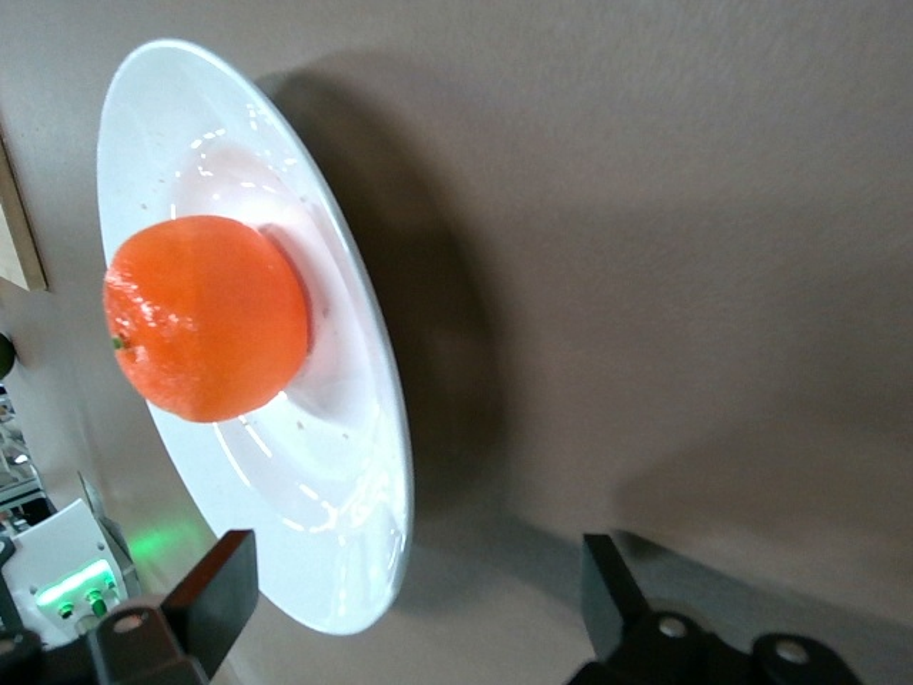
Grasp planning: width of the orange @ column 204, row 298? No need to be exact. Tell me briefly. Close to 66 mm.
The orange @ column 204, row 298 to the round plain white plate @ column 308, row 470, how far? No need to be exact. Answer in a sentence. My estimate is 100 mm.
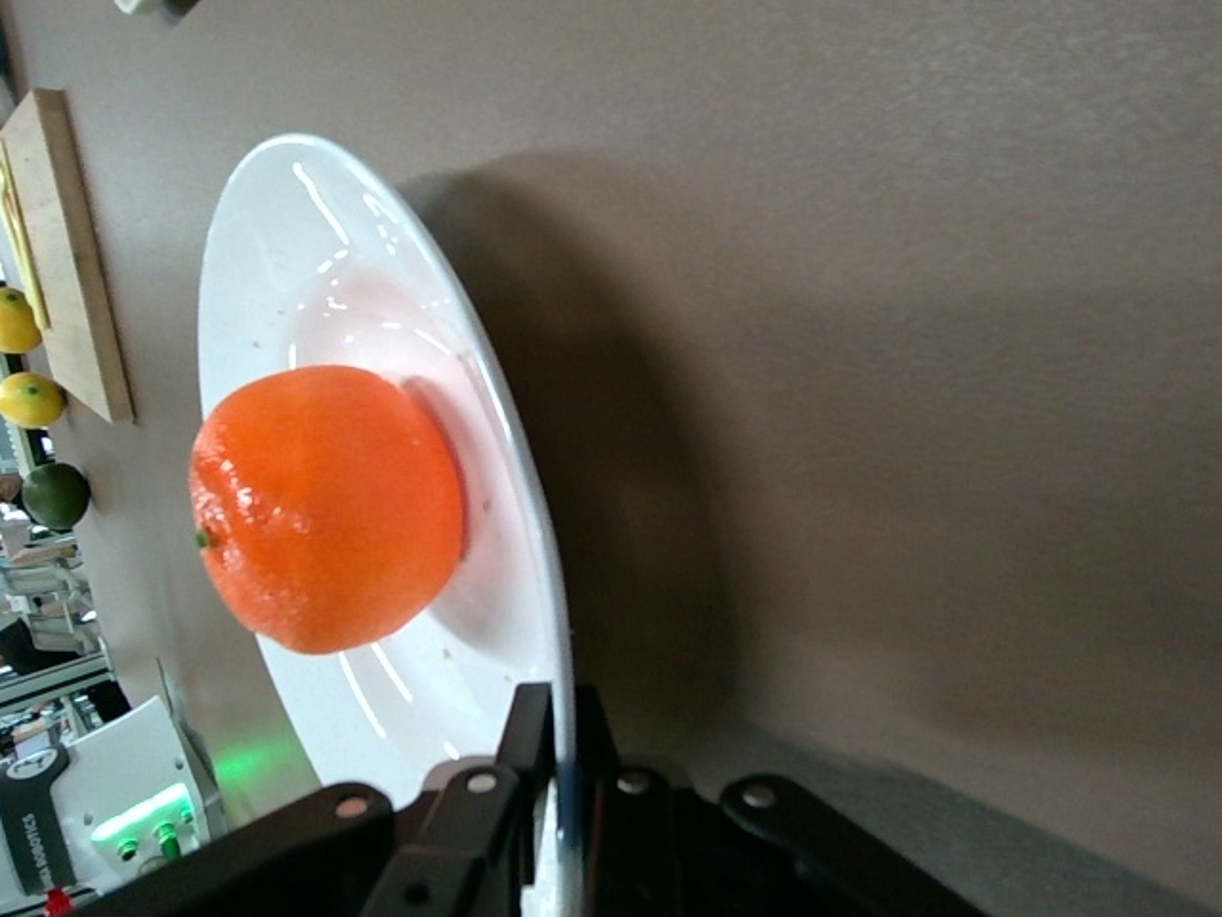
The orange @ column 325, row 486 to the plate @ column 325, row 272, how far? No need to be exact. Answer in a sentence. My estimate is 74 mm.
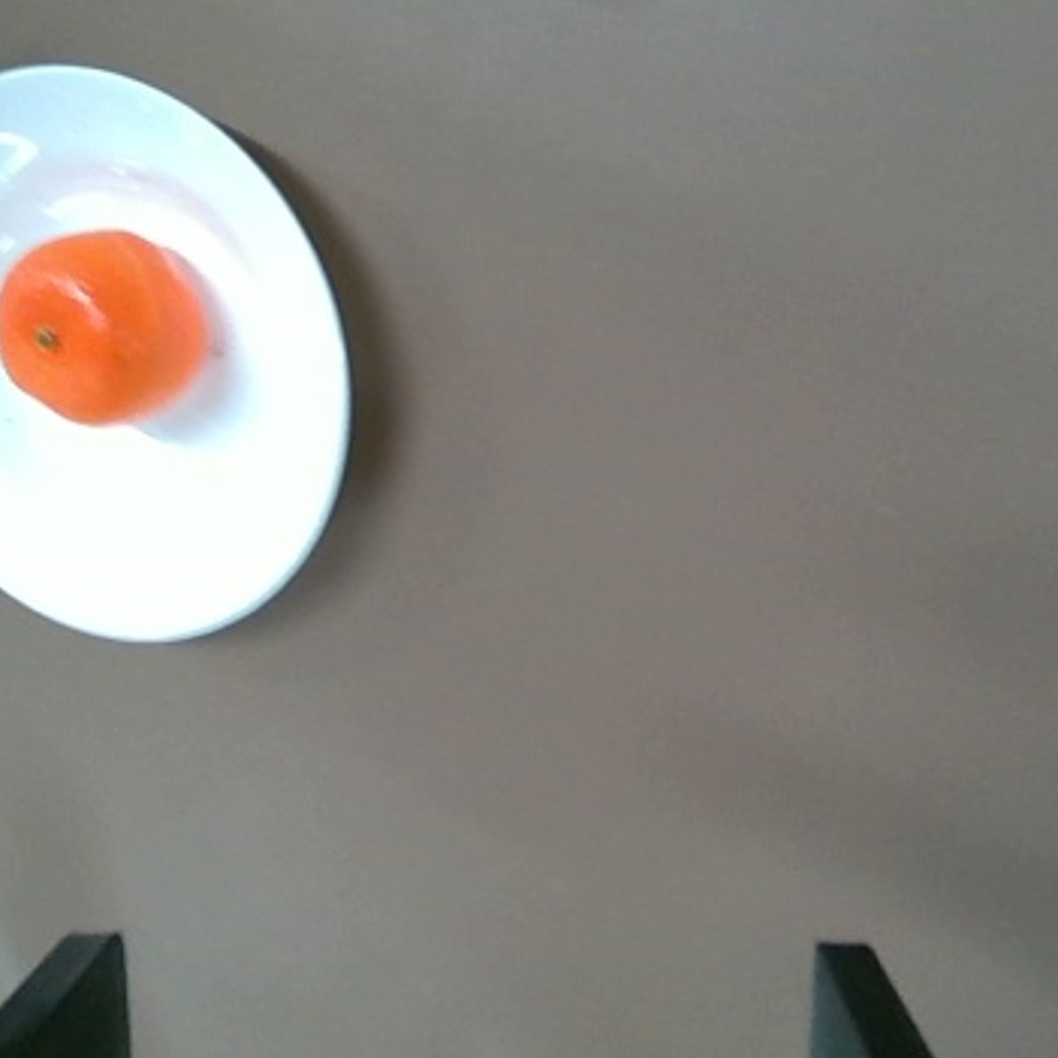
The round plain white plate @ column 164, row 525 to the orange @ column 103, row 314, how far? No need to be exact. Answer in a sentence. My estimate is 108 mm.
